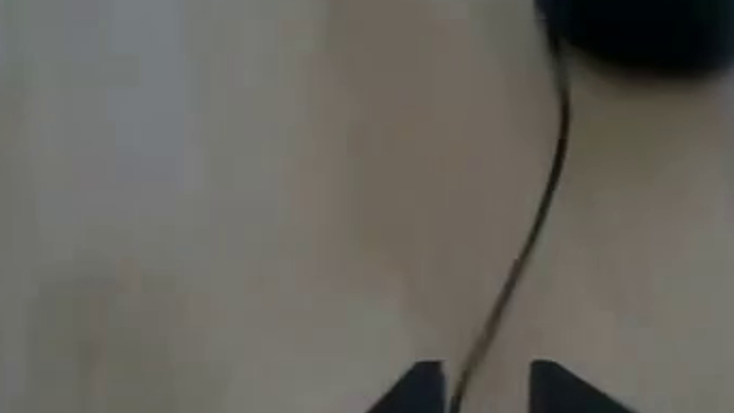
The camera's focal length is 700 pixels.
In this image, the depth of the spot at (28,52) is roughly twenty-one centimetres.
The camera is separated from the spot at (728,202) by seventeen centimetres.
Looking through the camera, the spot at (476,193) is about seventeen centimetres away.
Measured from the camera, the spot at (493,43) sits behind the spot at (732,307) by five centimetres.
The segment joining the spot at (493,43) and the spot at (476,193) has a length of five centimetres.
